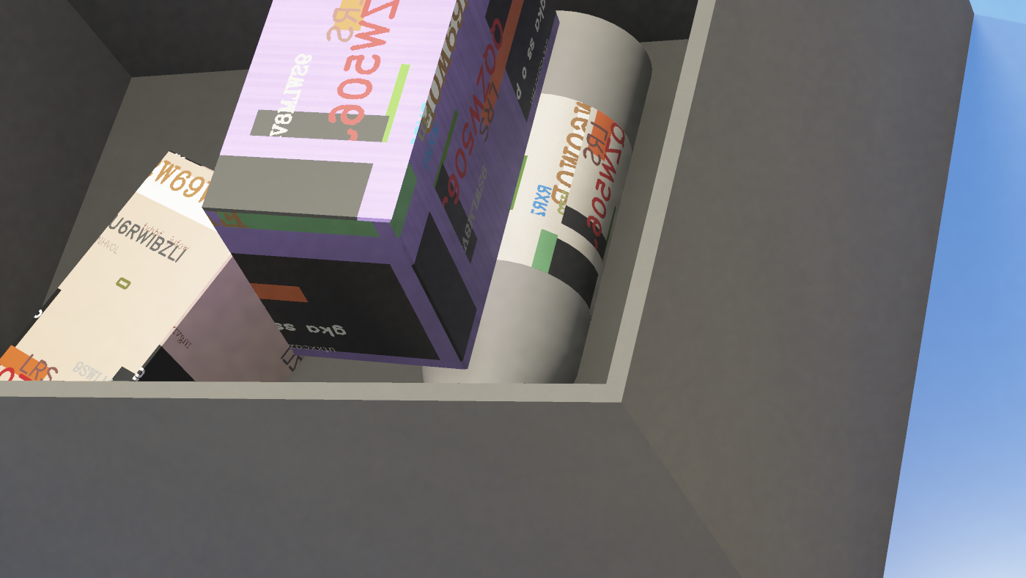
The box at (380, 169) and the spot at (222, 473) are 4.8 in apart.
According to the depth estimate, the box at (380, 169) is 28.0 in from the camera.
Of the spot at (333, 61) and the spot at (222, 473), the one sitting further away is the spot at (333, 61).
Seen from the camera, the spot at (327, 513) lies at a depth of 25.6 in.
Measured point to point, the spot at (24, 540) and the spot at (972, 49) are 15.7 in apart.
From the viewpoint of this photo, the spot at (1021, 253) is 31.1 in away.
